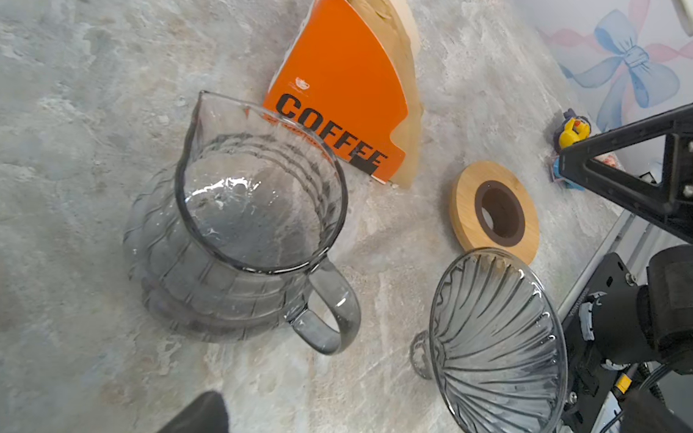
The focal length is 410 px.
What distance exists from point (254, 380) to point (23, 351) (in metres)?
0.108

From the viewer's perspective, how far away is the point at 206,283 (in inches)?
8.32

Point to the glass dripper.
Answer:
(493, 352)

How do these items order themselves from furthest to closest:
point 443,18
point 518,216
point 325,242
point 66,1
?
1. point 443,18
2. point 518,216
3. point 66,1
4. point 325,242

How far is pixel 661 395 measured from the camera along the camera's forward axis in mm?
392

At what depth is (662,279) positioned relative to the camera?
0.977 ft

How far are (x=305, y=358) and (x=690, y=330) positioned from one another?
28.0cm

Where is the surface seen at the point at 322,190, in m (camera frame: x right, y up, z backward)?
(-0.012, 0.015, -0.248)

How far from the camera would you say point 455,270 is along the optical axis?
250 millimetres

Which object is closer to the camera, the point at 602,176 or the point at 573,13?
the point at 602,176

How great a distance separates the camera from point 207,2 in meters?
0.337

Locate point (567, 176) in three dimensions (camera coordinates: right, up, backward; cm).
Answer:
(13.3, 2.2, -22.5)

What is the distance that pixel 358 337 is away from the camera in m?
0.301

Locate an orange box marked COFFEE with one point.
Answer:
(342, 80)

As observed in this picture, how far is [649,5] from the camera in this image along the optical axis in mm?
466

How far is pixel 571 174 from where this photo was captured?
22.3 cm

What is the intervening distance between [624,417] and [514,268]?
19.3 cm

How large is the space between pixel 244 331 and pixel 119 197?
10.6 centimetres

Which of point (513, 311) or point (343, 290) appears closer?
point (343, 290)
